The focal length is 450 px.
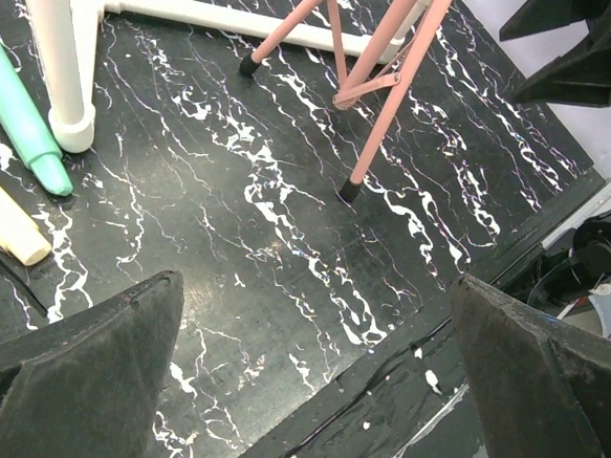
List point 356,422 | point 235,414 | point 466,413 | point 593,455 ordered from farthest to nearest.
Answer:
1. point 466,413
2. point 356,422
3. point 235,414
4. point 593,455

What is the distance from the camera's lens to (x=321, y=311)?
0.466 m

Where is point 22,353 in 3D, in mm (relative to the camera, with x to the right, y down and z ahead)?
(-51, 23, 83)

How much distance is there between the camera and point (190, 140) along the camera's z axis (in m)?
0.492

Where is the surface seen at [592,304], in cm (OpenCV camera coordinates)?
(38.6, 10.1, 59.0)

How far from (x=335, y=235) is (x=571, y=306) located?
332mm

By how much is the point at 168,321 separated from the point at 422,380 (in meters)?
0.396

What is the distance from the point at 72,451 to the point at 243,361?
1.134 ft

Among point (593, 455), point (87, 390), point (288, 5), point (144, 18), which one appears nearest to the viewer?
point (593, 455)

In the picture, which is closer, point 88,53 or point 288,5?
point 88,53

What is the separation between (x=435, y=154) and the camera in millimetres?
602

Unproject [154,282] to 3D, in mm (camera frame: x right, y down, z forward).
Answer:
(-44, 16, 133)

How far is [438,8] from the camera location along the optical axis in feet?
1.201

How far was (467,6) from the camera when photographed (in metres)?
0.762

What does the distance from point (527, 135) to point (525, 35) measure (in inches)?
10.63

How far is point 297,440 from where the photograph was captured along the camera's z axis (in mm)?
412

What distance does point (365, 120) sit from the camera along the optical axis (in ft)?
1.918

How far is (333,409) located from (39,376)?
0.394 meters

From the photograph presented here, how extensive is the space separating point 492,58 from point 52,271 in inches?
27.26

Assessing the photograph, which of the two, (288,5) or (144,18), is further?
(288,5)

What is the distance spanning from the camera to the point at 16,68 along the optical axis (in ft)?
1.512

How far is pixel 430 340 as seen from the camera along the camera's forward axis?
1.628ft
